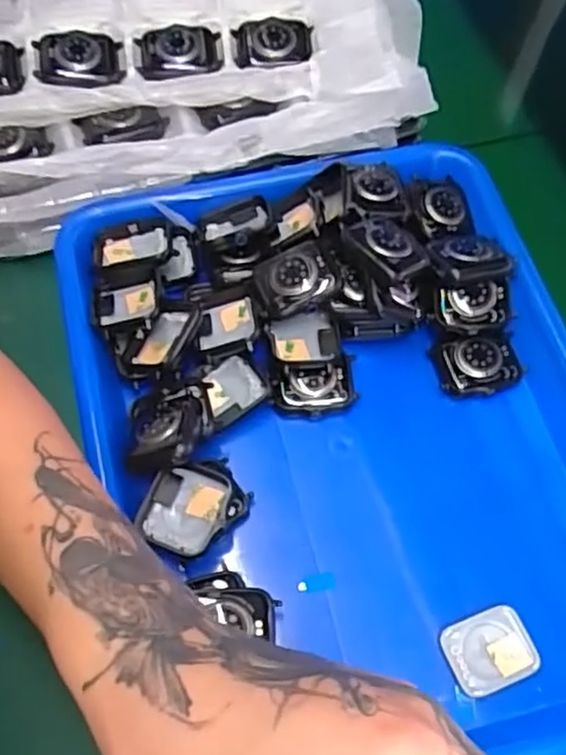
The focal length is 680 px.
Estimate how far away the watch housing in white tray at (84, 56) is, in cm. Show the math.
Opposite edges: (36, 59), (121, 59)
Actual span ≈ 4.8 cm
Span in pixels = 121 - 36 = 85 px
Depth = focal length · actual span / span in pixels = 680 · 4.8 / 85 = 38.4 cm
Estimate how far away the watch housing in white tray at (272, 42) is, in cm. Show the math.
Opposite edges: (234, 45), (312, 41)
Actual span ≈ 4.6 cm
Span in pixels = √((312 - 234)² + (45 - 41)²) = 78 px
Depth = focal length · actual span / span in pixels = 680 · 4.6 / 78 = 40.1 cm
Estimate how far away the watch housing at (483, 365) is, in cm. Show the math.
Opposite edges: (434, 365), (521, 365)
Actual span ≈ 4.7 cm
Span in pixels = 521 - 434 = 87 px
Depth = focal length · actual span / span in pixels = 680 · 4.7 / 87 = 36.7 cm
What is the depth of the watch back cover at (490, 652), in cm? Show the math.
Opposite edges: (449, 668), (528, 631)
Actual span ≈ 4.0 cm
Span in pixels = √((528 - 449)² + (668 - 631)²) = 87 px
Depth = focal length · actual span / span in pixels = 680 · 4.0 / 87 = 31.3 cm
